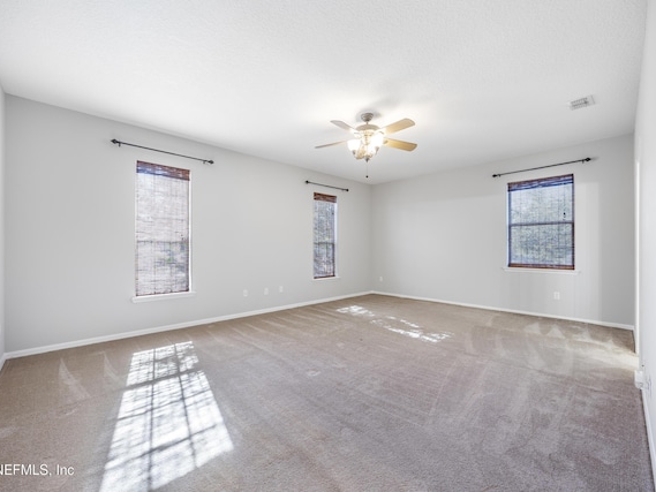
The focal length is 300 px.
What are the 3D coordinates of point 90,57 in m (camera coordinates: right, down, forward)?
(-2.07, -1.64, 2.52)

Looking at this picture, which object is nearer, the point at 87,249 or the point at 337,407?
the point at 337,407

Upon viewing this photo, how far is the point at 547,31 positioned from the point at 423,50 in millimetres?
885

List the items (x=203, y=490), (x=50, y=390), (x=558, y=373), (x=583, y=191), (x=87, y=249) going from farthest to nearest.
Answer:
(x=583, y=191) > (x=87, y=249) > (x=558, y=373) > (x=50, y=390) > (x=203, y=490)

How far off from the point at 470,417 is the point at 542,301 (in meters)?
4.03

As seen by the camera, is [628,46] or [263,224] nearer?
[628,46]

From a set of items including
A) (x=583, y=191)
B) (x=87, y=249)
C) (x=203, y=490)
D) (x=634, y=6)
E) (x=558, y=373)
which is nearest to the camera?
(x=203, y=490)

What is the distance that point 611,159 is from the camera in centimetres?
464

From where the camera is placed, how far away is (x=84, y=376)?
108 inches

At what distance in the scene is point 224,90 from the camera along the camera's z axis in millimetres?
3090

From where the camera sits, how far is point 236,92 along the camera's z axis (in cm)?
314

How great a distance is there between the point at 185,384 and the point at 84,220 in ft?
8.20

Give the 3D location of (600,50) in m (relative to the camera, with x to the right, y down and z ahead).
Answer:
(2.22, -1.61, 2.54)

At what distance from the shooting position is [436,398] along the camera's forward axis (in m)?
2.48

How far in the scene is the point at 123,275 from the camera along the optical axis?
386 centimetres

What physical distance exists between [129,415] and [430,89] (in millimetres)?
3927

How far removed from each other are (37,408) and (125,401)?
1.99 ft

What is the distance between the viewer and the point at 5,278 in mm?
3083

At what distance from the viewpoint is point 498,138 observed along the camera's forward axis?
180 inches

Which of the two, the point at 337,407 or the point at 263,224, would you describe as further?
the point at 263,224

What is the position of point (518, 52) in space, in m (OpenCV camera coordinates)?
(1.58, -1.61, 2.55)

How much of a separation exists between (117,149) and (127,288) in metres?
1.85

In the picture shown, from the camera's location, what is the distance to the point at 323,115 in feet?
12.2
